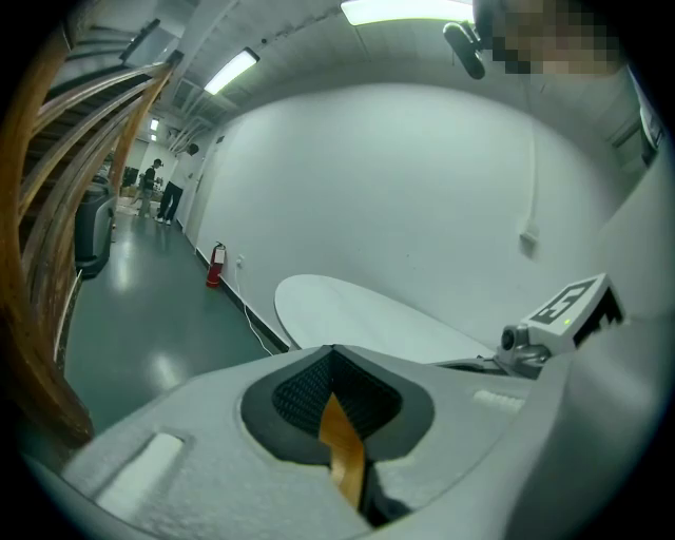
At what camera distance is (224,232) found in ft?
4.858

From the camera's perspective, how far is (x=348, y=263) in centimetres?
86.6

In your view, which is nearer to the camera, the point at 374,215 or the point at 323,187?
the point at 374,215

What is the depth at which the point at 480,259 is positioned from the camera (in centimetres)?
58.2

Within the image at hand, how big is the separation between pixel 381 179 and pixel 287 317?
2.769ft

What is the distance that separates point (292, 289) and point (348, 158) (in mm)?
899

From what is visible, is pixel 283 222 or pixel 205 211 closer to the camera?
pixel 283 222

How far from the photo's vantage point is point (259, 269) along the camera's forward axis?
119.0 cm

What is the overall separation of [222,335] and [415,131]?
72.61 inches

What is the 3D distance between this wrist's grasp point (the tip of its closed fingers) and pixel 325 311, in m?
0.240

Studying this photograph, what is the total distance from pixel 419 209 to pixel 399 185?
17.0 centimetres

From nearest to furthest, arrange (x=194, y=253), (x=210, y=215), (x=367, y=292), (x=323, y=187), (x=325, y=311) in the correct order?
(x=325, y=311)
(x=367, y=292)
(x=323, y=187)
(x=210, y=215)
(x=194, y=253)

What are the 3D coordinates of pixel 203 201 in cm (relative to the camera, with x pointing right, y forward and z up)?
(-198.3, 186.5, 99.0)

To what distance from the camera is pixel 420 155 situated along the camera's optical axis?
2.259 ft

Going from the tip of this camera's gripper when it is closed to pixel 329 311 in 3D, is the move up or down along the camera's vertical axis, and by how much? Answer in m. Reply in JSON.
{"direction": "down", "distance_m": 0.046}

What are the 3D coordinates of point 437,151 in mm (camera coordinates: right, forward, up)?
(538, 648, 623)

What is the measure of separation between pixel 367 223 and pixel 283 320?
708 mm

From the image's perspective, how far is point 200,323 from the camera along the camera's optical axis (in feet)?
3.181

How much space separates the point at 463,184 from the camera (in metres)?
0.603

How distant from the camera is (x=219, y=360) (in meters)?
0.793

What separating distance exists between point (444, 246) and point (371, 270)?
0.375 m

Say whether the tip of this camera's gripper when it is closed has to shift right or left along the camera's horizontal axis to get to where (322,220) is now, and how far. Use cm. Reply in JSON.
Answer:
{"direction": "left", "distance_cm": 9.2}

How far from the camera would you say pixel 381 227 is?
78.9 centimetres

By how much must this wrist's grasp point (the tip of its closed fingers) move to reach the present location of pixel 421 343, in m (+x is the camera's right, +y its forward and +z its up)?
(0.214, 0.253, -0.143)

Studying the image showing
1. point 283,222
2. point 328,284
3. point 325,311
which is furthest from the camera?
point 283,222

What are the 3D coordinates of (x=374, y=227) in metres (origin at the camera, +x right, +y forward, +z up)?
(0.203, 0.803, 0.214)

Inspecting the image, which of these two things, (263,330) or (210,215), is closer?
(263,330)
